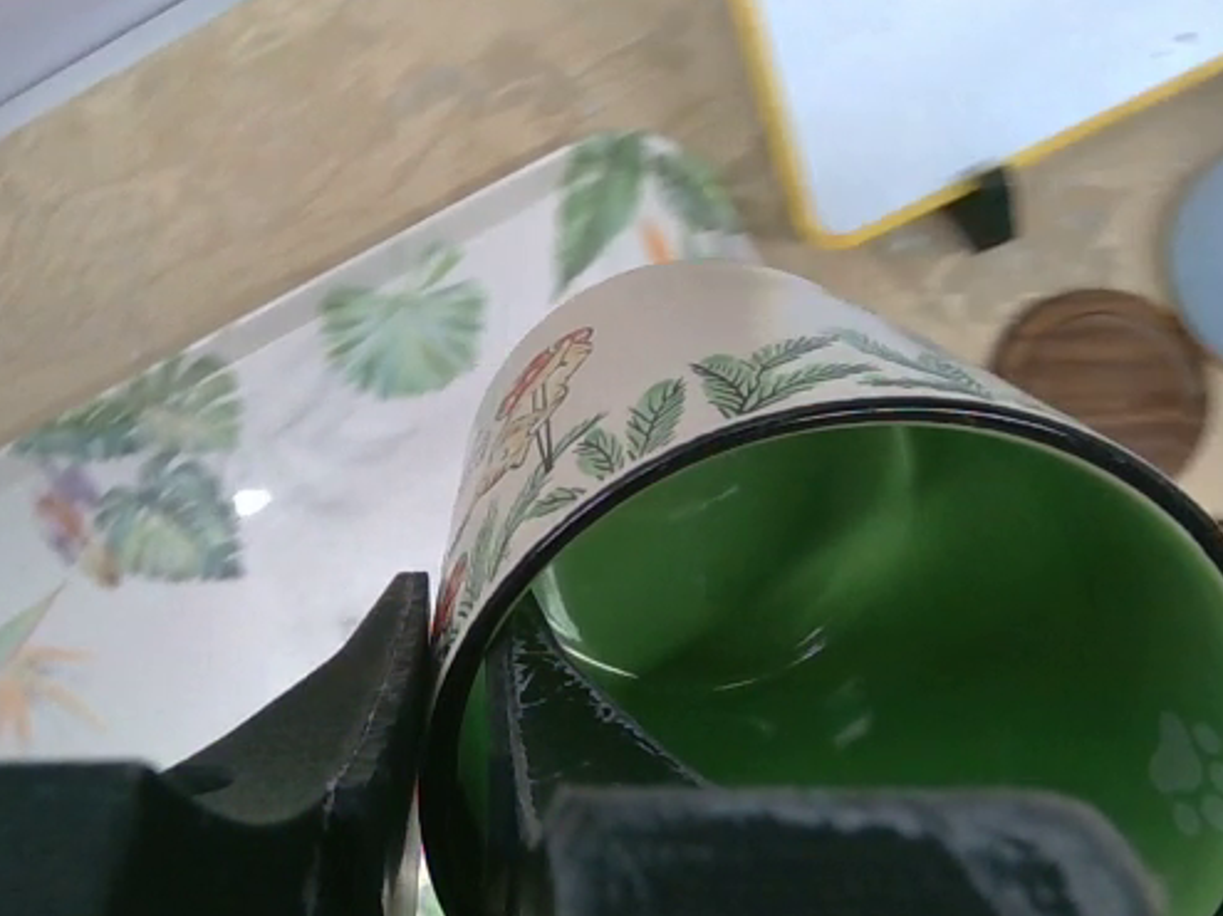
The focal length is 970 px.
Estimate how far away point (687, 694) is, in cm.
20.8
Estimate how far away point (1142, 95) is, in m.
0.380
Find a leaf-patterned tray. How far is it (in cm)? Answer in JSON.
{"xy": [127, 578], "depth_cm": 41.3}
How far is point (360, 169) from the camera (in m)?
0.425
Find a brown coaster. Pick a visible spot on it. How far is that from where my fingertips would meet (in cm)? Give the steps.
Where the fingertips would meet: at (463, 594), depth ~ 14.8 cm
Brown coaster: at (1102, 355), depth ~ 39.7 cm
Ahead = object depth - fingertip depth = 39.7 - 14.8 = 24.9 cm
Right of the fingertips ~ 25.2 cm
Down from the fingertips ~ -5.7 cm
Total distance = sqrt(ahead**2 + right**2 + down**2) = sqrt(24.9**2 + 25.2**2 + (-5.7)**2) = 35.9 cm
